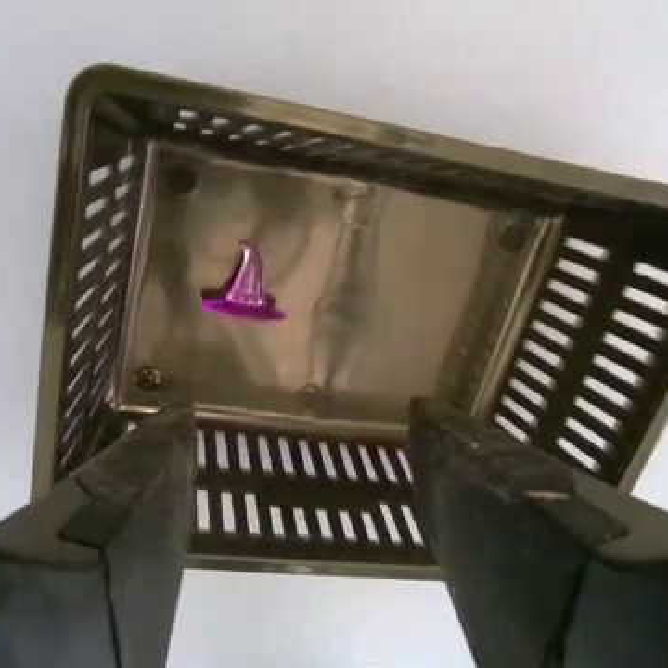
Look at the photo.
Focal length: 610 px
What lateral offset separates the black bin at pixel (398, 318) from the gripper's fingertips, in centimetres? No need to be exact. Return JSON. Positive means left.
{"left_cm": -4}
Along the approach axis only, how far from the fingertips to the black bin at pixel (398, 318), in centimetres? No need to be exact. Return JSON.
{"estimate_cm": 8}
